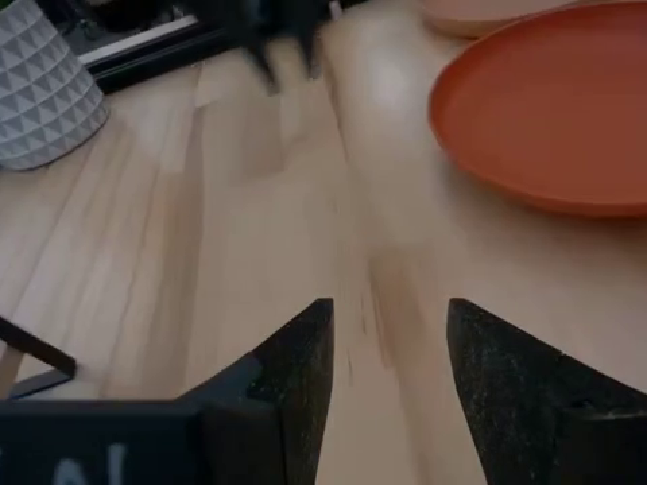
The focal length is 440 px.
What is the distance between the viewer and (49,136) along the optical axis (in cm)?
46.3

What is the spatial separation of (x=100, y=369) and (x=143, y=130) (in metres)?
0.279

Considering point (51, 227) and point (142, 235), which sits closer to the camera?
point (142, 235)

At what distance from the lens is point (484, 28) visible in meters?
0.365

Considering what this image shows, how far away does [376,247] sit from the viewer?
25.5cm

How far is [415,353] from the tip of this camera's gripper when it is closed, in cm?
10.4

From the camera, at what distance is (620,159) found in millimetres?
234

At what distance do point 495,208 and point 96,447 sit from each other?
0.798 ft

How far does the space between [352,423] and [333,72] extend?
1.089 ft

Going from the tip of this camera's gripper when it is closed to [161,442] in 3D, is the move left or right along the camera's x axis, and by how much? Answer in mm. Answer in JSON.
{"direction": "left", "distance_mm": 32}

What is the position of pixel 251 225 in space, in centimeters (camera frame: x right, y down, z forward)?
(-4.9, -1.2, 30.5)

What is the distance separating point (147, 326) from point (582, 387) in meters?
0.258

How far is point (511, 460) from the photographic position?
0.072m

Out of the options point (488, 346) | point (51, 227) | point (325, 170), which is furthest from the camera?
point (51, 227)

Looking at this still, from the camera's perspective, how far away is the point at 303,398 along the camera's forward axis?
0.231ft

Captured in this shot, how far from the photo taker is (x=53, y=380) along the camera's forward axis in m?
0.265

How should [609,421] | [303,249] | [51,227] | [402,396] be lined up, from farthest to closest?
[51,227]
[303,249]
[402,396]
[609,421]

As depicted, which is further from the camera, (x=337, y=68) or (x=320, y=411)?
(x=337, y=68)

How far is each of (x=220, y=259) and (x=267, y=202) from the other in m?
0.054

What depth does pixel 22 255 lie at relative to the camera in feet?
1.226

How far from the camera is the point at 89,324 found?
0.292 meters

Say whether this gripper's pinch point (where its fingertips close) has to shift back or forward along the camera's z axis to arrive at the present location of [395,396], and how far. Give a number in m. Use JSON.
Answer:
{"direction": "forward", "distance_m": 0.085}

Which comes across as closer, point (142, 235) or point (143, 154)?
point (142, 235)

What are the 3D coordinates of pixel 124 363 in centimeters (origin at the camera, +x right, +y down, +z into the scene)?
(-11.4, 7.0, 26.0)

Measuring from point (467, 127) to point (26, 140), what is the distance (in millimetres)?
426

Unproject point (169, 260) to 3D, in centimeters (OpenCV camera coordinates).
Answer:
(-10.5, 1.2, 30.8)

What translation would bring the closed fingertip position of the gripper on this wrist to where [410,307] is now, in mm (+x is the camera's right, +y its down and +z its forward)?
(26, 13, 113)
